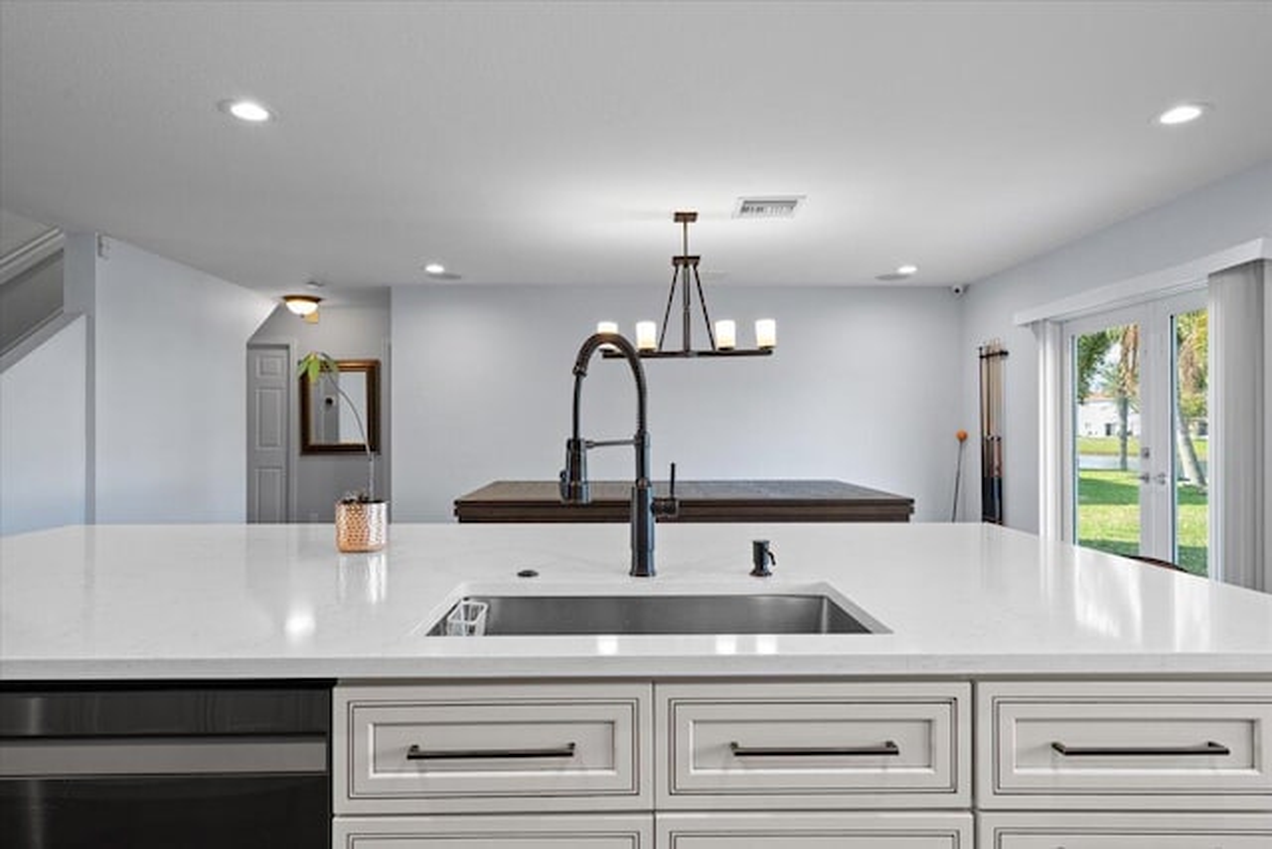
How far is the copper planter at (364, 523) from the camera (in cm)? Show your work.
Opposite edges: (334, 525), (388, 525)
True size ≈ 11.6 cm
Size in pixels = 388 - 334 = 54 px
Focal length ≈ 750 px
Distance from the camera = focal length · true size / size in pixels = 750 · 11.6 / 54 = 161.1 cm
